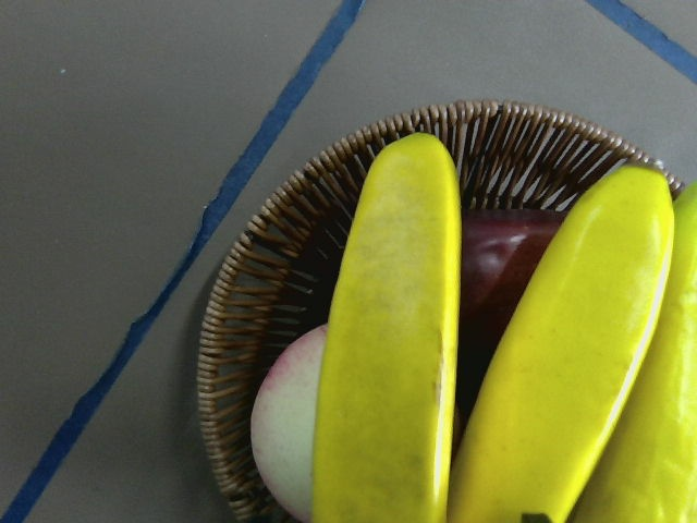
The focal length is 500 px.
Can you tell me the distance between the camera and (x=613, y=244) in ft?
0.490

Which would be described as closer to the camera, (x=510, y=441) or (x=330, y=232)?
(x=510, y=441)

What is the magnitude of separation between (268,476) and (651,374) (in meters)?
0.129

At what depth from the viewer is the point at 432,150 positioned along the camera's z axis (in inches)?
6.55

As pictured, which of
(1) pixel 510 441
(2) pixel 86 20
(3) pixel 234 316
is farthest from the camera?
(2) pixel 86 20

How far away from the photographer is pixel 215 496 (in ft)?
0.828

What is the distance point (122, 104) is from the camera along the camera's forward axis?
238 millimetres

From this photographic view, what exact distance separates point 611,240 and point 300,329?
0.136 meters

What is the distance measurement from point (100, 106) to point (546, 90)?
0.213 meters

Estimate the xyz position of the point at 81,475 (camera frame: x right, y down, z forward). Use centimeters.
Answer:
(-13.4, 10.7, 25.0)

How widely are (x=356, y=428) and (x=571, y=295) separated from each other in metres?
0.074

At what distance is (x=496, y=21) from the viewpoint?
0.241 m

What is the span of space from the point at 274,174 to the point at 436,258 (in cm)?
11.9

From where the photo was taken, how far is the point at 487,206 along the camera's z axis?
0.235 m

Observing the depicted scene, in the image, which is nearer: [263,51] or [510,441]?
[510,441]

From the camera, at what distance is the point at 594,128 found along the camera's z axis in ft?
0.656

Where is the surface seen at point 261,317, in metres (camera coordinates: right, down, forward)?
(-0.038, 0.025, 0.219)

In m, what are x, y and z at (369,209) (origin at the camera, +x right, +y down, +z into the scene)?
(0.006, -0.016, 0.161)

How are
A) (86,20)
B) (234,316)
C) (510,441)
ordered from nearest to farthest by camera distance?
(510,441)
(234,316)
(86,20)

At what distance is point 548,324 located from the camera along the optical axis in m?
0.150

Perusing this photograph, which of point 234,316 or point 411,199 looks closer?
point 411,199

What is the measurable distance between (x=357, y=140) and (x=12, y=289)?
0.182 m

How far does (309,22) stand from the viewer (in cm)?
23.8
